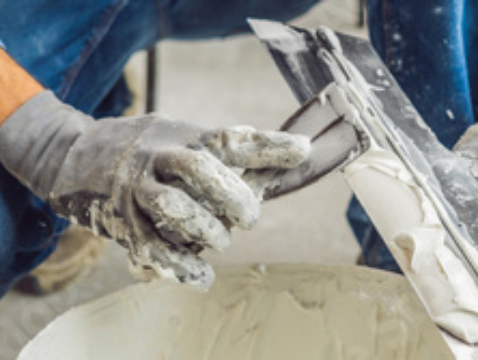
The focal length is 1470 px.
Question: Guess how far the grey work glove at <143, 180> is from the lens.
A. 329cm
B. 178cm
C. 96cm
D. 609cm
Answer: C. 96cm

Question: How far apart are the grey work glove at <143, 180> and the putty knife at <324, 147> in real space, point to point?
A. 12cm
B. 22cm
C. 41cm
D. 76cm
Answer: A. 12cm

